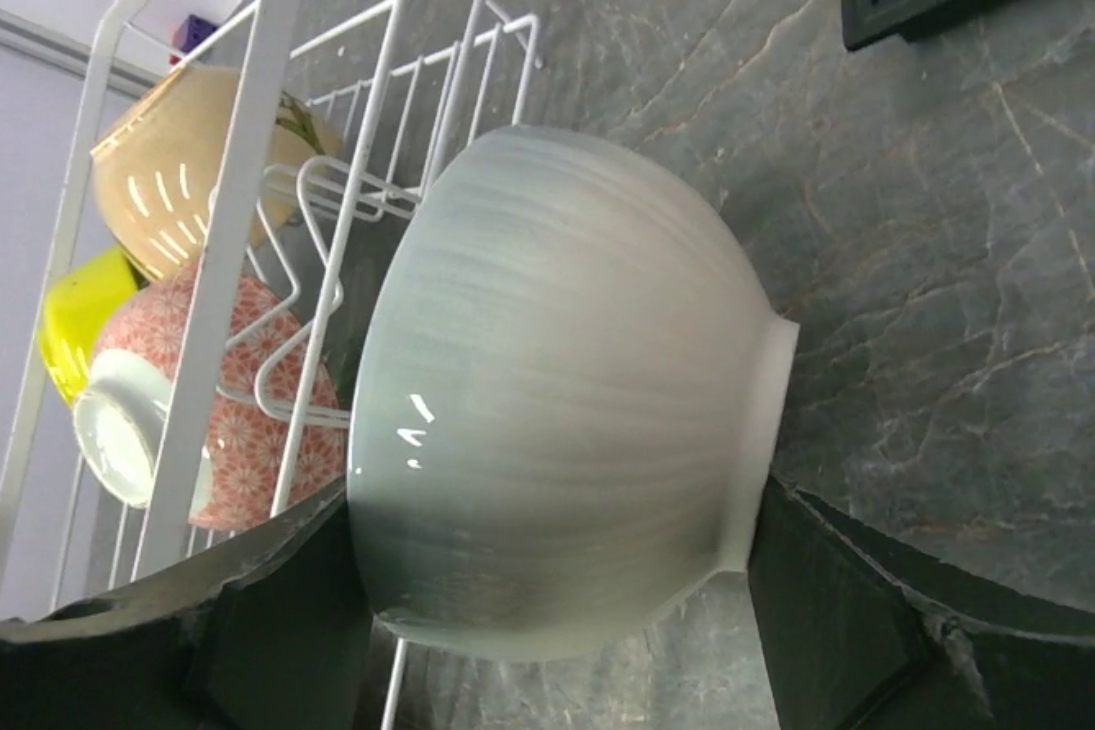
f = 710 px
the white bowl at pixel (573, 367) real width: 7.0 cm
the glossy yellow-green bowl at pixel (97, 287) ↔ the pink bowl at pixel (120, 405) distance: 12.3 cm
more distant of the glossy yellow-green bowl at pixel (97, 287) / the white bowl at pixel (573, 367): the glossy yellow-green bowl
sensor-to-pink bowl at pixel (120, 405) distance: 24.5 cm
